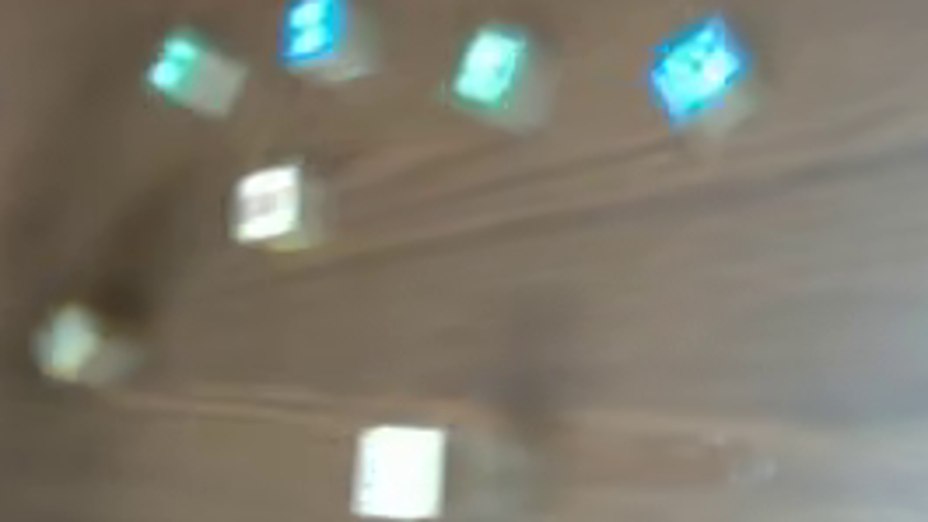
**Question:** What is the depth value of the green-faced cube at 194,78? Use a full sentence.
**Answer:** From the viewpoint of this photo, the green-faced cube at 194,78 is 57.9 centimeters away.

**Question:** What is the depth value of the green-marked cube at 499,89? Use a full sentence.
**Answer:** From the viewpoint of this photo, the green-marked cube at 499,89 is 48.2 centimeters away.

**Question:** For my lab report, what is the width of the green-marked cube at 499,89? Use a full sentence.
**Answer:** The real-world width of the green-marked cube at 499,89 is close to 3.8 centimeters.

